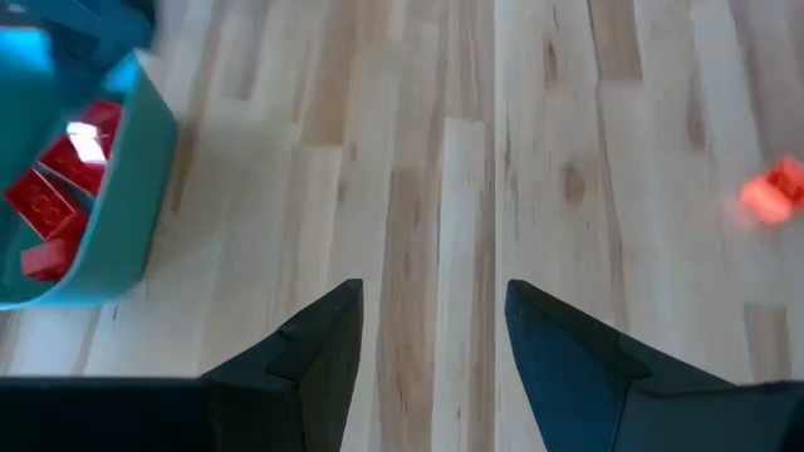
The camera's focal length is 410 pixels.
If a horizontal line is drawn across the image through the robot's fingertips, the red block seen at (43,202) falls above it.
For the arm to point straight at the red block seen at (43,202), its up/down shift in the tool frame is 3.5 centimetres down.
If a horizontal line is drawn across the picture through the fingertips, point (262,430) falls below it.
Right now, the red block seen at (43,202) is 37.4 centimetres from the gripper tips.
